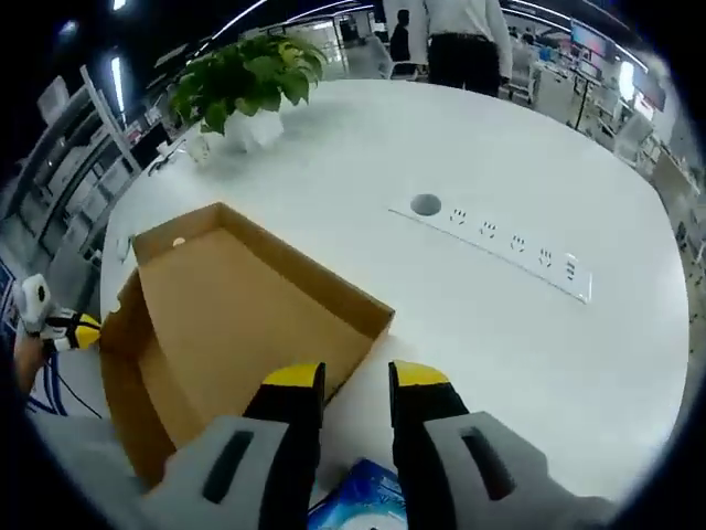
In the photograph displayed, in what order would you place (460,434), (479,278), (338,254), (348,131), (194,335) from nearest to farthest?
1. (460,434)
2. (194,335)
3. (479,278)
4. (338,254)
5. (348,131)

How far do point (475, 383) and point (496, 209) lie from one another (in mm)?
219

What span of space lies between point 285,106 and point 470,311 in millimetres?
856

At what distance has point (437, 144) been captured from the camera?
366 mm

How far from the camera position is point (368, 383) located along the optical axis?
0.614 ft

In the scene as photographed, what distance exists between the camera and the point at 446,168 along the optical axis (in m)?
0.324

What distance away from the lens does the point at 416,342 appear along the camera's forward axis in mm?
200

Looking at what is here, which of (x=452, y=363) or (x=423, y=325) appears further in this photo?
(x=423, y=325)

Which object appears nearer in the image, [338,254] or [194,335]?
[194,335]

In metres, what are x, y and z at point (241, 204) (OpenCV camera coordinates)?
(-0.202, -0.101, 0.374)

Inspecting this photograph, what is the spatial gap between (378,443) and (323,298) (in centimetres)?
14.5

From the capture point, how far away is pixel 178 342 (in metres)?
0.162

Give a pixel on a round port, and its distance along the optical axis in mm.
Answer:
[425,205], 287 mm

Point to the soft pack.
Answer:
[359, 491]

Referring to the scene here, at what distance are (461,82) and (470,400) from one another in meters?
1.324

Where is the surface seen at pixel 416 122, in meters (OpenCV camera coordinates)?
(0.135, -0.302, 0.427)

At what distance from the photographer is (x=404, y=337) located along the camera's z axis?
205 mm

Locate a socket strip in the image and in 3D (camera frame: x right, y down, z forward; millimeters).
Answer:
(502,250), at (172, -13, 231)

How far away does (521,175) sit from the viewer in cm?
29.1

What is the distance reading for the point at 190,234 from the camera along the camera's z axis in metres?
0.280
